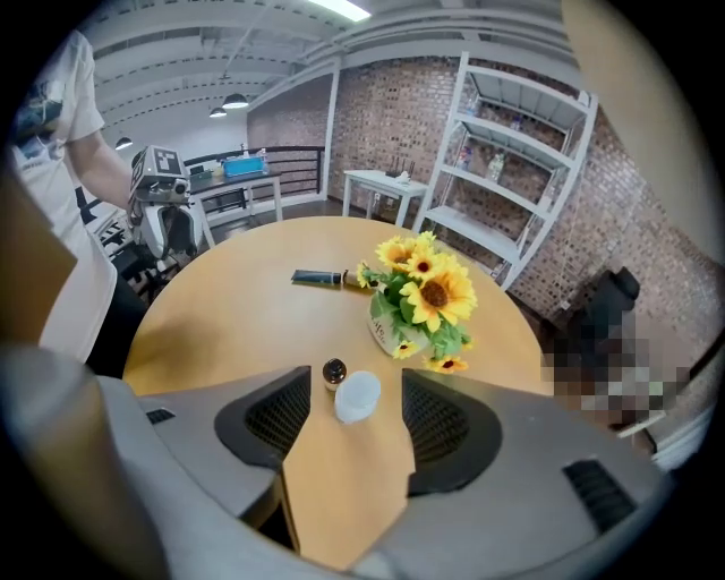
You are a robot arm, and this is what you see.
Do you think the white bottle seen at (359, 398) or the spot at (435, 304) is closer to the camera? white bottle seen at (359, 398)
